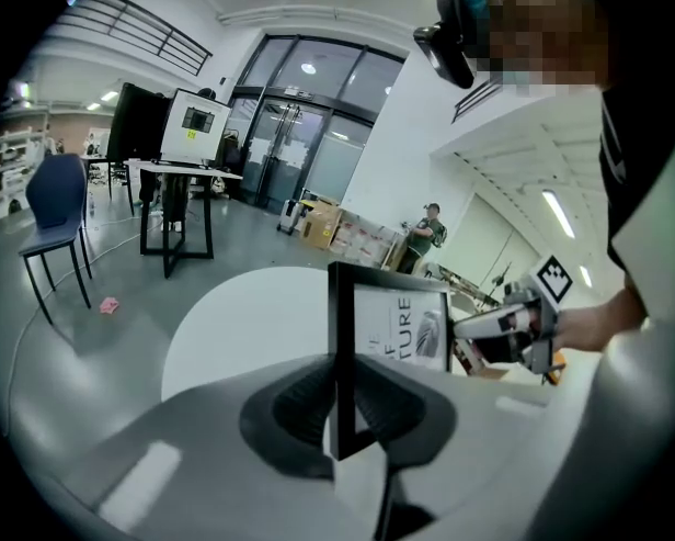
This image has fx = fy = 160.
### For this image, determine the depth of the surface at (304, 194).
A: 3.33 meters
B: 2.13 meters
A

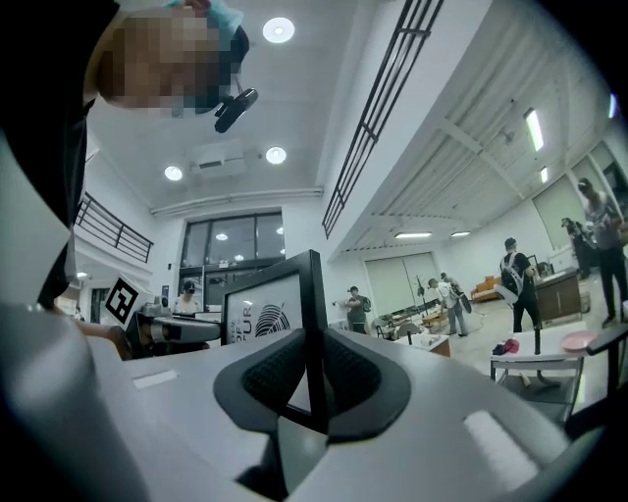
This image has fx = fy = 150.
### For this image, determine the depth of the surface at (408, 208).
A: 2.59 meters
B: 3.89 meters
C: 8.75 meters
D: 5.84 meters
A

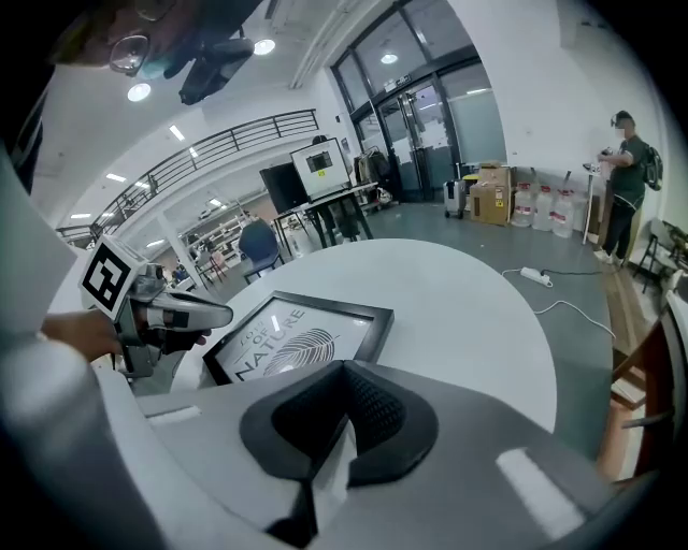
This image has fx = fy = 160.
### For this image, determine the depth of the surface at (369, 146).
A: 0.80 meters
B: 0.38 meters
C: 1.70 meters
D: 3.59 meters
D

